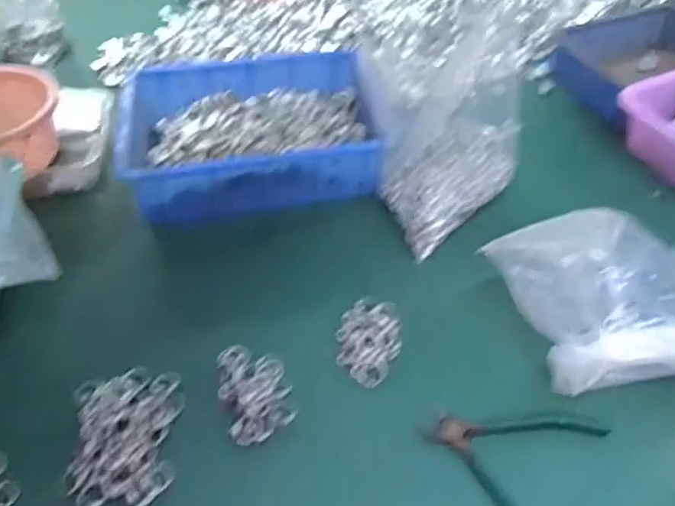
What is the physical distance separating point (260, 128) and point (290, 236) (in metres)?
0.13

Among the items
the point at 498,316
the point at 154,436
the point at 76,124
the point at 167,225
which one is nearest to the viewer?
the point at 154,436

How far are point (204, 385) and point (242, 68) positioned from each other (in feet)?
1.38

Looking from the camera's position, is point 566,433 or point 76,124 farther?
point 76,124

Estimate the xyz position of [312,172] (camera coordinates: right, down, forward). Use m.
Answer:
(-0.027, -0.090, 0.620)

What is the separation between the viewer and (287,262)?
61.8 cm

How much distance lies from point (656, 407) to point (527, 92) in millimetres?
475

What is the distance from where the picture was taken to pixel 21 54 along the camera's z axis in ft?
2.74

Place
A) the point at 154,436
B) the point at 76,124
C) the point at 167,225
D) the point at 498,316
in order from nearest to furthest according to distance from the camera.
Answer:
the point at 154,436 < the point at 498,316 < the point at 167,225 < the point at 76,124

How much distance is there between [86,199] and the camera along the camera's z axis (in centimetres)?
66.2

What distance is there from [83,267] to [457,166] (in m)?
0.41

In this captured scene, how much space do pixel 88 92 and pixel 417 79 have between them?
467 mm

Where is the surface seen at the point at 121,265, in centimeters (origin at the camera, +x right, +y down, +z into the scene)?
(-22.3, 1.0, 60.4)

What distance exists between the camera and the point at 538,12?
2.931 feet

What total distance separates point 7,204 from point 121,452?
0.799ft

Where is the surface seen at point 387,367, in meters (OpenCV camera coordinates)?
(0.045, 0.099, 0.520)

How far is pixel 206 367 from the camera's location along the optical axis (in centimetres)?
52.3

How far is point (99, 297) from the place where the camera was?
579 mm

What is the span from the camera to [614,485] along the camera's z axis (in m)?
0.49

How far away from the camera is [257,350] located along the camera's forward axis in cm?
53.5

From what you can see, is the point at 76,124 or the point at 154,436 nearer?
the point at 154,436

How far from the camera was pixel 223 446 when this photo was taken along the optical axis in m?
0.48

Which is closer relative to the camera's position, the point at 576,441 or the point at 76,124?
the point at 576,441
